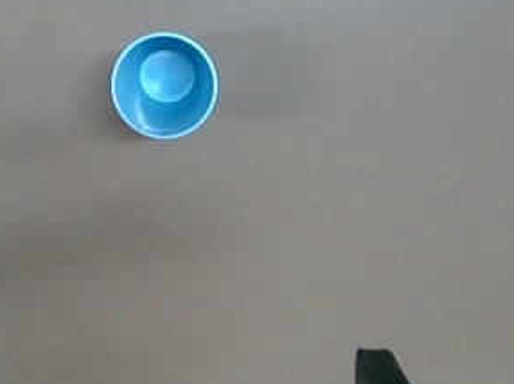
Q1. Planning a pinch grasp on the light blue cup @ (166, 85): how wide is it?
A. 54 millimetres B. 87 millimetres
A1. B. 87 millimetres

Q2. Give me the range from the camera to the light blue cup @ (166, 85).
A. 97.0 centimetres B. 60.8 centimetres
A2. B. 60.8 centimetres

